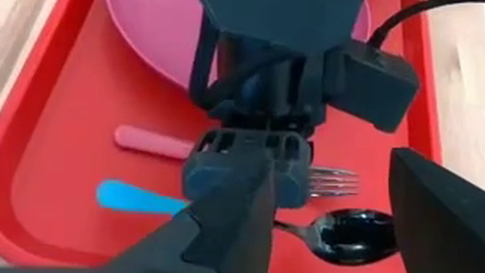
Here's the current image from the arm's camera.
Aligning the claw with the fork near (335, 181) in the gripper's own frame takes 3.2 centimeters to the right and 16.1 centimeters down.
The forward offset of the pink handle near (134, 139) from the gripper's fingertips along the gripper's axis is 23.9 centimeters.
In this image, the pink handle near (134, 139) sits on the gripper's left.
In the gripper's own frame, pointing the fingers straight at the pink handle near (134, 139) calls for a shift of 12.6 centimeters to the left and 11.8 centimeters down.
